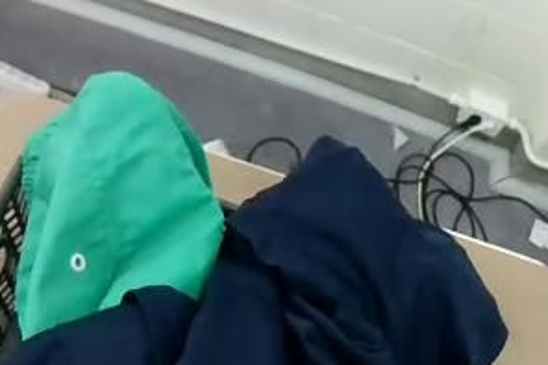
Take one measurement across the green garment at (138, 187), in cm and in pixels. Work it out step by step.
Actual span ≈ 11.4 cm
Edge pixels: (27, 215), (209, 170)
Span in pixels = √((209 − 27)² + (215 − 170)²) = 187 px
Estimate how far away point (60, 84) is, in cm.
169.9
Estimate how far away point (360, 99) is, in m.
1.87
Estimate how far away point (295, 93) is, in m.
1.85
